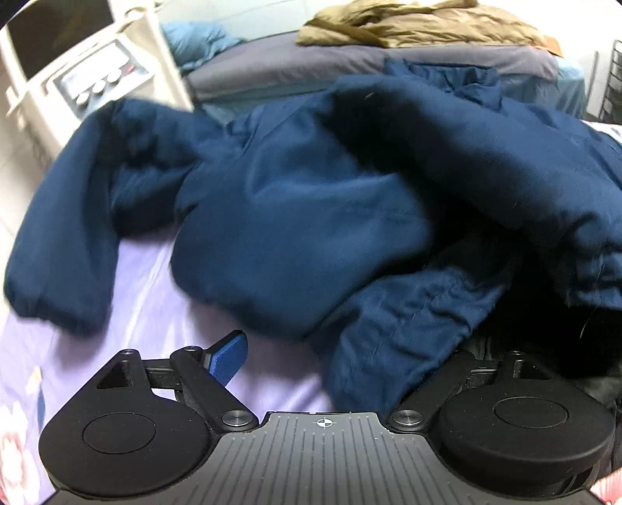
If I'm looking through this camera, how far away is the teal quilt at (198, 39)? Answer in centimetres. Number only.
98.5
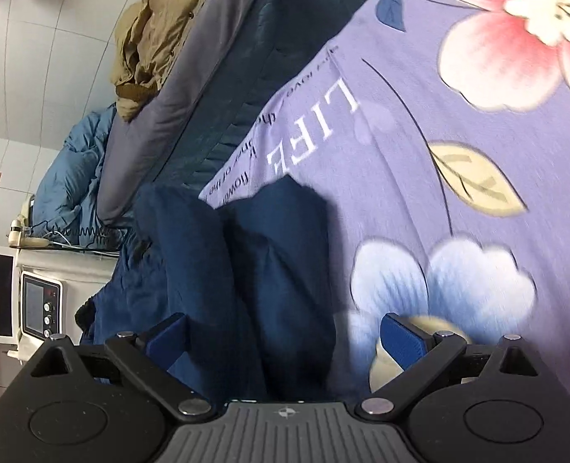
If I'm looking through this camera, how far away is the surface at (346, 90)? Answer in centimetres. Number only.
20.5
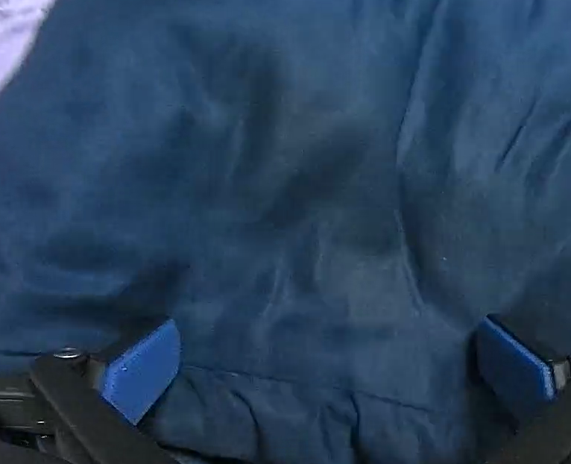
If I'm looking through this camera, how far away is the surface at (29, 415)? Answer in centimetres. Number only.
9.0
